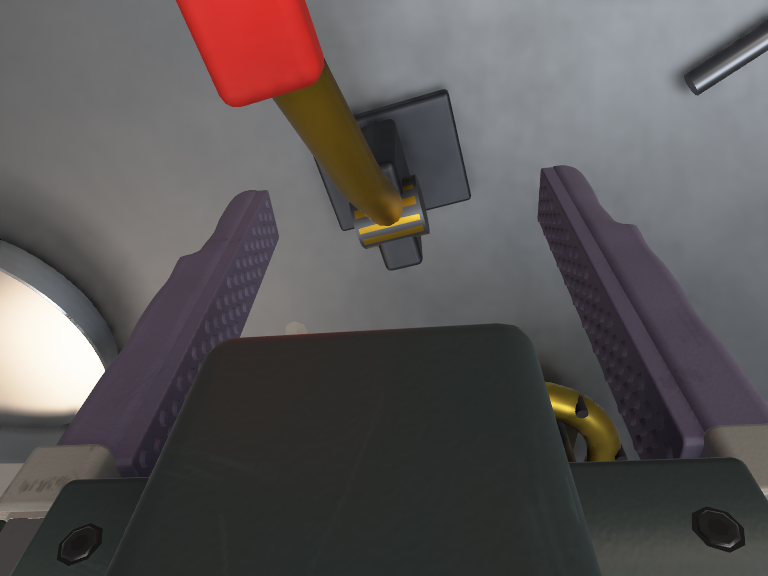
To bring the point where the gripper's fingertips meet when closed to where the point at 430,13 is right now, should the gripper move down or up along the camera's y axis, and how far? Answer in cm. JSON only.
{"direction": "up", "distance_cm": 14.3}

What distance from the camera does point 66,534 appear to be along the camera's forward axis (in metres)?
0.061

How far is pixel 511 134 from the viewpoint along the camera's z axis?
0.378 meters

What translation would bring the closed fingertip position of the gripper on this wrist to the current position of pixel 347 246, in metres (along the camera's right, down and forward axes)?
(-0.035, -0.007, 0.266)

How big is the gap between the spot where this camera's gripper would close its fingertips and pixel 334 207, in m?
0.240

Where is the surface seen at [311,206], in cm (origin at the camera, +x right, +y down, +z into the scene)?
(-5.5, -6.2, 41.3)

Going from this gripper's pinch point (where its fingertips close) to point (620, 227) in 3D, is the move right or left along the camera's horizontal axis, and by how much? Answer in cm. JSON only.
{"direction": "right", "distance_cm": 4.8}

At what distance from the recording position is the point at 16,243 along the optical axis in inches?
17.17

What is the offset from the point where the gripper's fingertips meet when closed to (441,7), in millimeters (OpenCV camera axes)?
(29, -146, 167)

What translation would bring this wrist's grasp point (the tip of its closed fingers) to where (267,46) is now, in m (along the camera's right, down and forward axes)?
(-0.036, -0.036, -0.026)

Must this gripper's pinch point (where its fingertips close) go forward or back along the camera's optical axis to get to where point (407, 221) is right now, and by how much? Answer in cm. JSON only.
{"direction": "forward", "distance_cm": 14.4}

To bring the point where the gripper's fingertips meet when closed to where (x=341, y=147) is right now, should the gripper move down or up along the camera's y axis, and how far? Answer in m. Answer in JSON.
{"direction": "up", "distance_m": 0.028}

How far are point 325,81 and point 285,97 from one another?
0.046 feet

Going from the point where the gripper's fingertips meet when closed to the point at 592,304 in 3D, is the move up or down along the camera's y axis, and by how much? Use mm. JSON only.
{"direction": "down", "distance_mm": 29}

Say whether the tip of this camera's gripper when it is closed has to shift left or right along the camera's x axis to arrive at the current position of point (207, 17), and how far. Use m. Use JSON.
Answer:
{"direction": "left", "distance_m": 0.050}

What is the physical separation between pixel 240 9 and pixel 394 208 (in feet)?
0.531

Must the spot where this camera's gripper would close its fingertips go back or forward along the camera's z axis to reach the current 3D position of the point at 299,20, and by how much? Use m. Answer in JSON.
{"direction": "back", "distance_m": 0.028}

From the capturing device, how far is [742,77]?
13.94 inches

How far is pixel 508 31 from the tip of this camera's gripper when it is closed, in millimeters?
231
